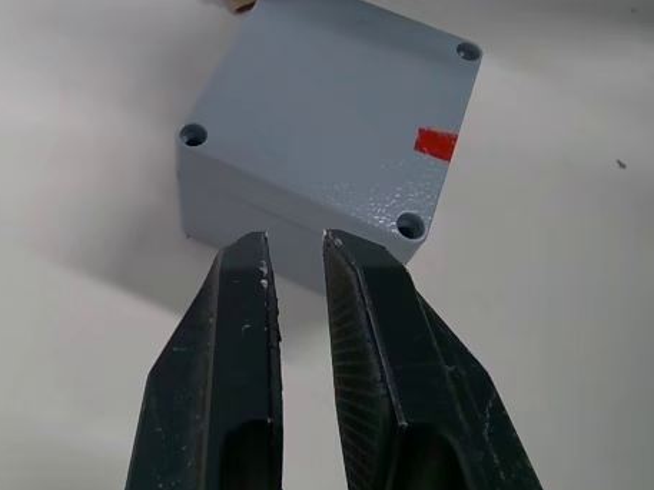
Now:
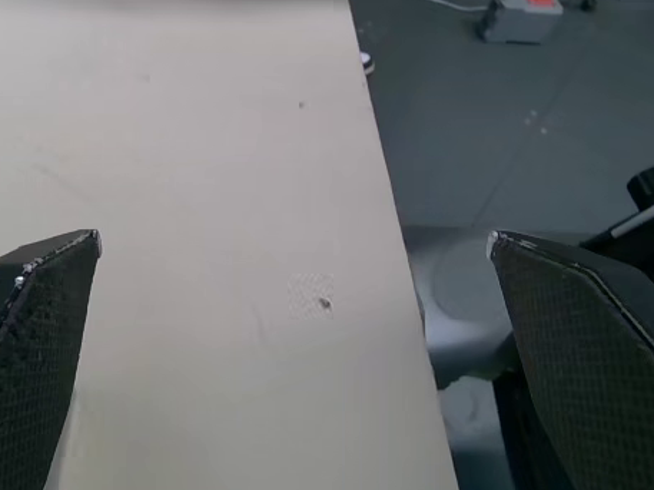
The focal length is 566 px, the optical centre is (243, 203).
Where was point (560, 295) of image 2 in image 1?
on the gripper
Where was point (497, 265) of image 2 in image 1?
on the gripper
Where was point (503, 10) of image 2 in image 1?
out of view
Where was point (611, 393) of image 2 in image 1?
on the gripper
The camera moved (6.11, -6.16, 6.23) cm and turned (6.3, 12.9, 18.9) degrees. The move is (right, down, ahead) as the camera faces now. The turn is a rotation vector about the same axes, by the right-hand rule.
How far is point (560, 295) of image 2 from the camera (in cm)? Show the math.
In image 1: it moves with the camera, so can't triangulate
Depth ≈ 8.2 cm
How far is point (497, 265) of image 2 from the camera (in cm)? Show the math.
In image 1: it moves with the camera, so can't triangulate
Depth ≈ 10.4 cm
